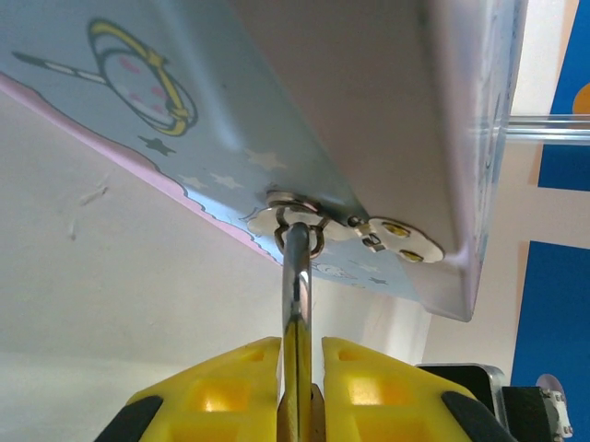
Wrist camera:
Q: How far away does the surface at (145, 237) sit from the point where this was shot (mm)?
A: Close to 95 mm.
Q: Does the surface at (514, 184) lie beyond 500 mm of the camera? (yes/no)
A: yes
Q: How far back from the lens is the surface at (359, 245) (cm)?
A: Somewhere near 8.2 cm.
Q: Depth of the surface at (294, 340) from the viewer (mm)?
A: I'd estimate 77 mm.
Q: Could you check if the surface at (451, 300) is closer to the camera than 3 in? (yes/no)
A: no
